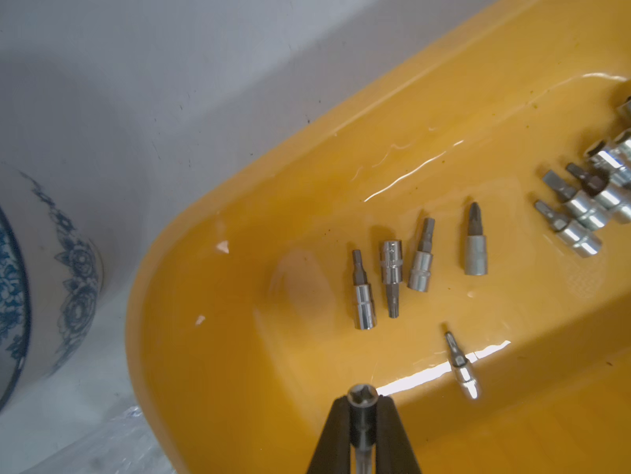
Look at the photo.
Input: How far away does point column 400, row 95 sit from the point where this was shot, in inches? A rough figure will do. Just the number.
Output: 3
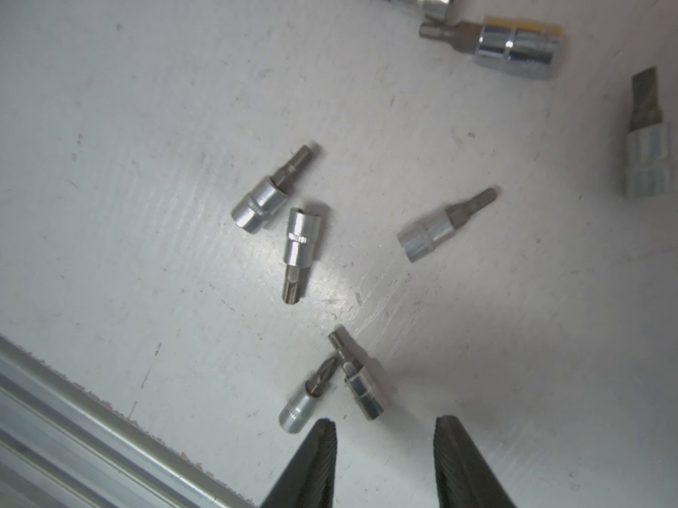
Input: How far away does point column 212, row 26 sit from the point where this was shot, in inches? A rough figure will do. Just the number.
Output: 4
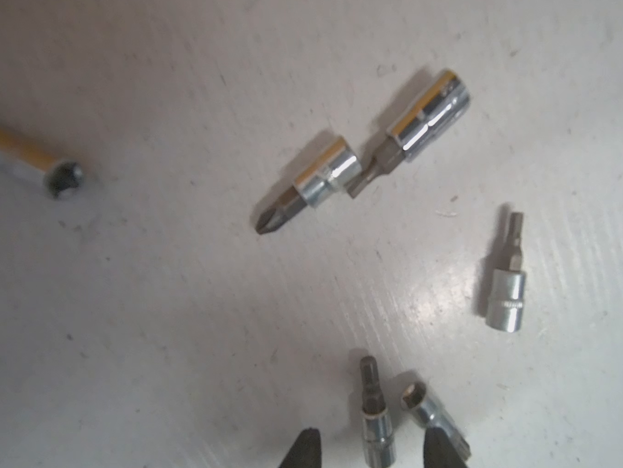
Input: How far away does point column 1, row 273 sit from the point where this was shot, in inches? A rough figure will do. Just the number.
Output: 4
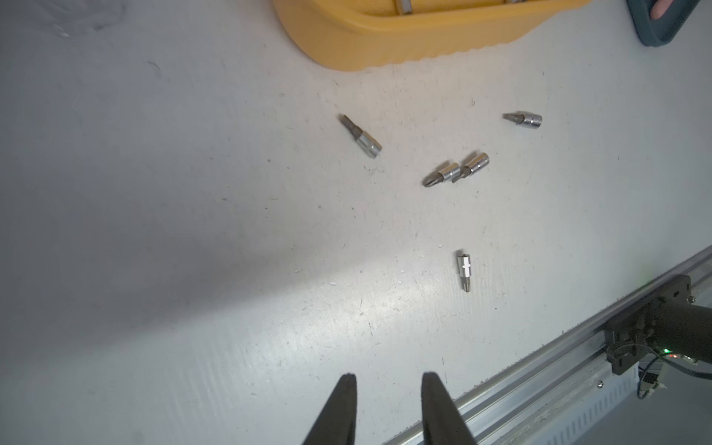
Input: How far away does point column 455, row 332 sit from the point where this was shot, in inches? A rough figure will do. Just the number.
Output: 9
